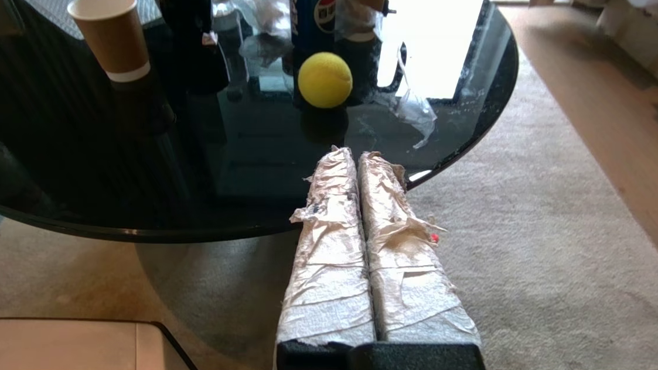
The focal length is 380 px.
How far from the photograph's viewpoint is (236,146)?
1.407 feet

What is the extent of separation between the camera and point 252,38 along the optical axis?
0.598m

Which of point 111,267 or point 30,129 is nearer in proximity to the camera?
point 30,129

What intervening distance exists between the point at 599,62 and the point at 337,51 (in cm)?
132.0

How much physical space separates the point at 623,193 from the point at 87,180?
1.169m

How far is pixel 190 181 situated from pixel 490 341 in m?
0.631

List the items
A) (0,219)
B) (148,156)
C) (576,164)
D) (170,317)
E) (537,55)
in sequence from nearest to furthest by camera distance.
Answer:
(148,156)
(170,317)
(0,219)
(576,164)
(537,55)

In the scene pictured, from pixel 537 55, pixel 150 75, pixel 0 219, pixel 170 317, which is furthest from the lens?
pixel 537 55

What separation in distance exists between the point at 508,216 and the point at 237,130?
0.728 meters

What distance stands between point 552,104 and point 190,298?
3.953ft

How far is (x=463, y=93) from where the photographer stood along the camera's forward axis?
0.508 metres

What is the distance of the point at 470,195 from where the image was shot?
3.123 feet

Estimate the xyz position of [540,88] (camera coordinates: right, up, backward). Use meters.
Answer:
(0.713, 0.327, -1.277)

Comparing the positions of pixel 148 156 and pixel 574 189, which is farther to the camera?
pixel 574 189

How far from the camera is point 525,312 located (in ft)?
2.467

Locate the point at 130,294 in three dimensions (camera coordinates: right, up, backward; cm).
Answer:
(-40.5, -22.4, -75.6)

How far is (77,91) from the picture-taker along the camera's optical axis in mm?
489

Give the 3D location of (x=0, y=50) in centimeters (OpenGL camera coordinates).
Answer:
(-49.1, 20.2, -55.0)

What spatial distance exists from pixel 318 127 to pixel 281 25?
241mm

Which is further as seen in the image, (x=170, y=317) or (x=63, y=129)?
(x=170, y=317)

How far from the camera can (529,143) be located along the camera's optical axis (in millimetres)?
1090

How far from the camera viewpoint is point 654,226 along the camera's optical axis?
90.9cm

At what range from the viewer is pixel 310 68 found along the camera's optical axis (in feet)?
1.439
